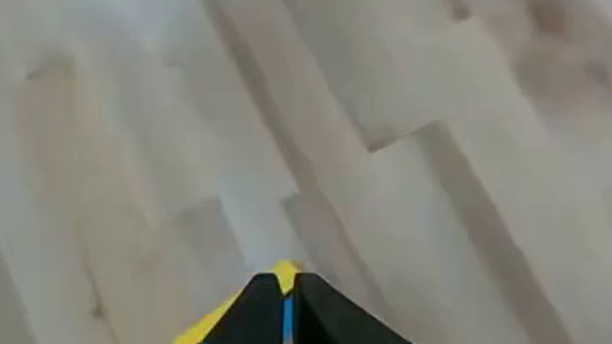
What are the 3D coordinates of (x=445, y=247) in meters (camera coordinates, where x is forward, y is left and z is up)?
(0.309, -0.074, -0.041)

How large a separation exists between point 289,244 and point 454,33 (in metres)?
0.150

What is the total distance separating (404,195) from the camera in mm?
316

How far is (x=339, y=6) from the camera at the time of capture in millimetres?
341

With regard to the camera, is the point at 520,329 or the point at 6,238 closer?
the point at 520,329

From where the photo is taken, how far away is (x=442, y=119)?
12.74 inches

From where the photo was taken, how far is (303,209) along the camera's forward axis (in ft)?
1.044

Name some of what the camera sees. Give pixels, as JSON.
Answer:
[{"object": "yellow block", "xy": [202, 330]}]

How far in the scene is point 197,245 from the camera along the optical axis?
31.8 cm

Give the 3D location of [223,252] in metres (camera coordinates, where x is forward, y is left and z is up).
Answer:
(0.316, 0.047, -0.046)

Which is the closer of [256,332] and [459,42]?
[256,332]

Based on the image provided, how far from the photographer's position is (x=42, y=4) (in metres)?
0.356

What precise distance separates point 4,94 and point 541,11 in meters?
0.324

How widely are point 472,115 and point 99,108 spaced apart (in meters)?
0.217

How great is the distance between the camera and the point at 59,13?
1.159ft

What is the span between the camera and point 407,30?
33.5cm

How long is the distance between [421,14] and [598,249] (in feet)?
0.518

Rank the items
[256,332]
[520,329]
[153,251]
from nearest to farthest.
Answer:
[256,332] → [520,329] → [153,251]
